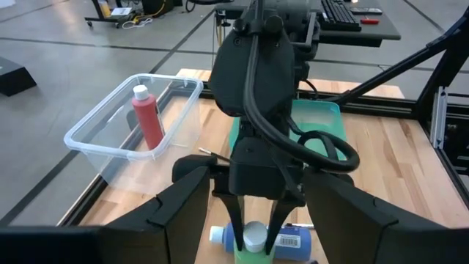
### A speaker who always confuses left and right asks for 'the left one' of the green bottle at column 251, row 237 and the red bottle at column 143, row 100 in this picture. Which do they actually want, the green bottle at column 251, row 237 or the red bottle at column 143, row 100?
the green bottle

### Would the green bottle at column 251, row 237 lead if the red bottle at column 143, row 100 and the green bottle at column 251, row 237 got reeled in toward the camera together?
yes

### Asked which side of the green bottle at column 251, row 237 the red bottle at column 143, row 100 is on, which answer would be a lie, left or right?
right

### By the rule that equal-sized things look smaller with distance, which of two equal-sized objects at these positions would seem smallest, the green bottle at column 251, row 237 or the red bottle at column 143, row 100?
the red bottle

